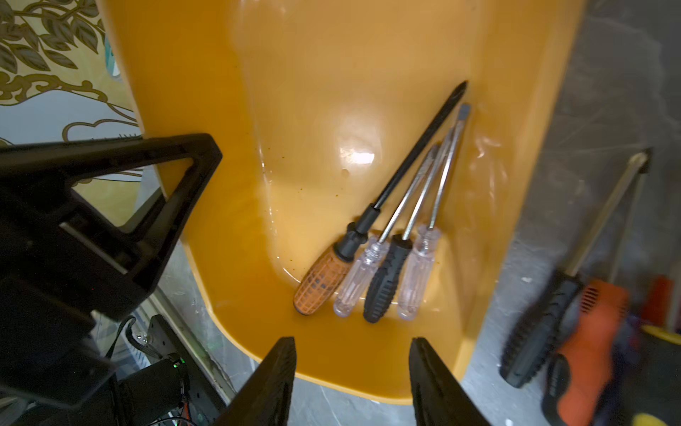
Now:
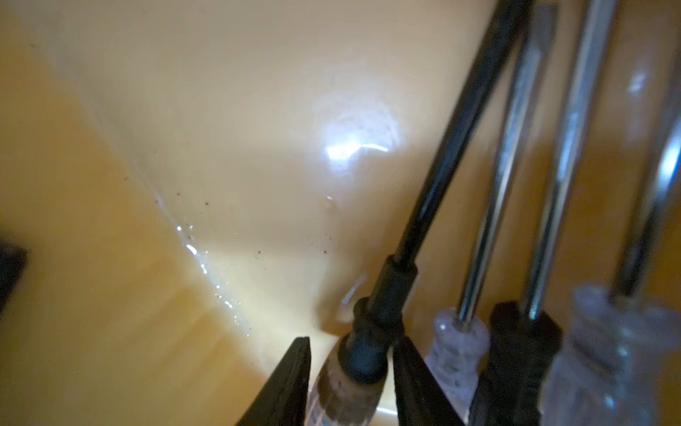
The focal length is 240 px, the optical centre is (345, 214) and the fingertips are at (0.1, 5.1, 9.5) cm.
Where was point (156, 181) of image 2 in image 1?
[261, 139]
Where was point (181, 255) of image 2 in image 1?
[259, 179]
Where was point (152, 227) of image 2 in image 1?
[251, 161]
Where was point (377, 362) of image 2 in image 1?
[351, 252]
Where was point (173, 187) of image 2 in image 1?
[268, 144]
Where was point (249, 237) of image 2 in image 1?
[299, 179]
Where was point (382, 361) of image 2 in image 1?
[350, 253]
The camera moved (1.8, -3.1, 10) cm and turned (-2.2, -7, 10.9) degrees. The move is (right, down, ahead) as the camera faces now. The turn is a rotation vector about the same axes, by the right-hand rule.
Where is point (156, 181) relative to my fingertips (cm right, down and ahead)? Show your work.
In image 1: (261, 139)
Lens distortion: small
Without the rotation = (261, 139) rotated by (2.2, 7, -10.9) degrees = (279, 146)
Parallax in x = 279 - 156 = 123 px
Pixels from centre = 279 - 345 = -66 px
Depth = (focal length * move right - pixels from centre * move ahead) / parallax = (240 * 1.8 - (-66) * 10) / 123 = (432 - (-660)) / 123 = 1092 / 123 = 8.9 cm
Right of the camera = (x - centre x) * depth / focal length = (156 - 345) * 8.9 / 240 = -7.0 cm
Down from the camera = (y - centre y) * depth / focal length = (181 - 214) * 8.9 / 240 = -1.2 cm
From the fingertips = (right, down, depth) - fingertips = (-7.0, -1.2, 8.9) - (0.1, 5.1, 9.5) = (-7.1, -6.3, -0.6) cm
Between the fingers? no
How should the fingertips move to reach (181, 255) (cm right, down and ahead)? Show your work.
In image 1: (259, 179)
Lens distortion: small
Without the rotation = (259, 179) rotated by (2.2, 7, -10.9) degrees = (285, 185)
Parallax in x = 285 - 181 = 104 px
Pixels from centre = 285 - 345 = -60 px
Depth = (focal length * move right - pixels from centre * move ahead) / parallax = (240 * 1.8 - (-60) * 10) / 104 = (432 - (-600)) / 104 = 1032 / 104 = 9.9 cm
Right of the camera = (x - centre x) * depth / focal length = (181 - 345) * 9.9 / 240 = -6.8 cm
Down from the camera = (y - centre y) * depth / focal length = (255 - 214) * 9.9 / 240 = 1.7 cm
From the fingertips = (right, down, depth) - fingertips = (-6.8, 1.7, 9.9) - (0.1, 5.1, 9.5) = (-6.9, -3.4, 0.4) cm
Between the fingers? no
